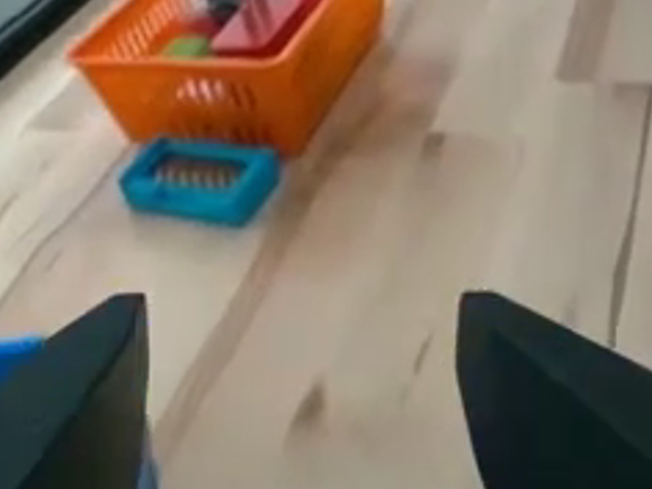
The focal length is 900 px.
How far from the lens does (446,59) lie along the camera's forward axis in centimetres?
44.1

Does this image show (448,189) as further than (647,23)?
No

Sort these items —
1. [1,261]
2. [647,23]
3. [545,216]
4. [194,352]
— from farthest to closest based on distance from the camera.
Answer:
[647,23], [1,261], [545,216], [194,352]

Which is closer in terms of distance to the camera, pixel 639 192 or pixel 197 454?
pixel 197 454

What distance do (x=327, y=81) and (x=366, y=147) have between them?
4.0cm

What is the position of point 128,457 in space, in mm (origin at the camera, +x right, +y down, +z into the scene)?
(-20, 21, 91)

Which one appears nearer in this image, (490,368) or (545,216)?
(490,368)

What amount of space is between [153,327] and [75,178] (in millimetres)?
121

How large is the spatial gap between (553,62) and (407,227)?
0.130m

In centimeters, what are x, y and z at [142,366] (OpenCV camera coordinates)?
(-2.0, 1.3, 9.4)

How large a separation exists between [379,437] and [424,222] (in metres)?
0.101

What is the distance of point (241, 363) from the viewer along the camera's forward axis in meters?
0.310

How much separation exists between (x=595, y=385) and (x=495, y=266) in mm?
245

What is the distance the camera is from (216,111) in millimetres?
386

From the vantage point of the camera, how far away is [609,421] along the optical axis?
7.6cm

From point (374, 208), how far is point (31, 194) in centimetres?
16.7

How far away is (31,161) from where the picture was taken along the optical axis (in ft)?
1.443

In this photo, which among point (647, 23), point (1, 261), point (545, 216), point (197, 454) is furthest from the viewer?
point (647, 23)

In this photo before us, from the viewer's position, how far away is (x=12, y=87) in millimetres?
508

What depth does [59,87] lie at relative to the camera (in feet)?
1.629

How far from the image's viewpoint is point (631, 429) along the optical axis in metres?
0.075

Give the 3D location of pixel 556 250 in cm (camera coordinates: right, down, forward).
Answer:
(8.0, 0.1, 32.6)

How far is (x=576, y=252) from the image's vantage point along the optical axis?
324 mm
